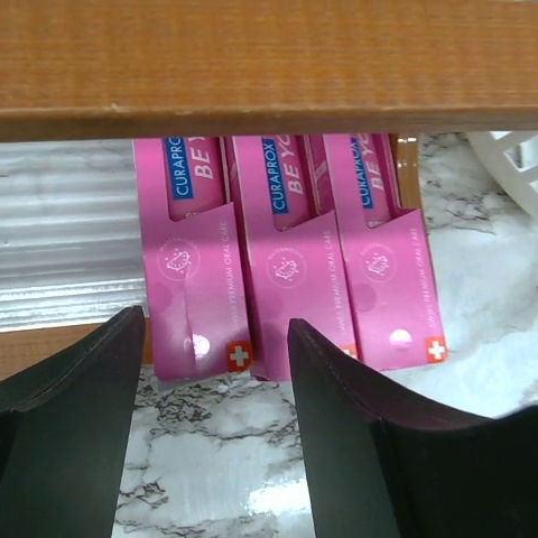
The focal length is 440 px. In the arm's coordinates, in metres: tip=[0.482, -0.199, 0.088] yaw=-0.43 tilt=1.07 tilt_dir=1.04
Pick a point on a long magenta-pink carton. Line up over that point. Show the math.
Long magenta-pink carton: pixel (293, 263)
Where the gripper would land: (208, 330)
Gap right in the picture ≈ 0.031 m
Gap up in the picture ≈ 0.025 m
Picture right, in the arm's axes = (cos(yaw), sin(yaw)) = (cos(-0.43), sin(-0.43)) = (0.909, -0.417)
Picture up, in the arm's axes = (-sin(yaw), cos(yaw)) = (0.417, 0.909)
Move = gap right · picture right + gap up · picture up = 0.031 · (0.909, -0.417) + 0.025 · (0.417, 0.909) = (0.039, 0.010) m
Goal = tip + move = (0.482, -0.199) + (0.039, 0.010) = (0.521, -0.189) m
Distance to move = √(0.039² + 0.010²) = 0.040 m
Lined up before the move (within 0.02 m)? 0.040 ≥ 0.02, so no
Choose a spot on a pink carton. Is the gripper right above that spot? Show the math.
Pink carton: pixel (388, 260)
Where the gripper would land: (208, 330)
Gap right in the picture ≈ 0.071 m
Gap up in the picture ≈ 0.028 m
Picture right, in the arm's axes = (cos(yaw), sin(yaw)) = (cos(-0.43), sin(-0.43)) = (0.909, -0.417)
Picture up, in the arm's axes = (-sin(yaw), cos(yaw)) = (0.417, 0.909)
Move = gap right · picture right + gap up · picture up = 0.071 · (0.909, -0.417) + 0.028 · (0.417, 0.909) = (0.076, -0.004) m
Goal = tip + move = (0.482, -0.199) + (0.076, -0.004) = (0.558, -0.203) m
Distance to move = √(0.076² + (-0.004)²) = 0.076 m
Lined up (within 0.02 m)? 0.076 ≥ 0.02, so no
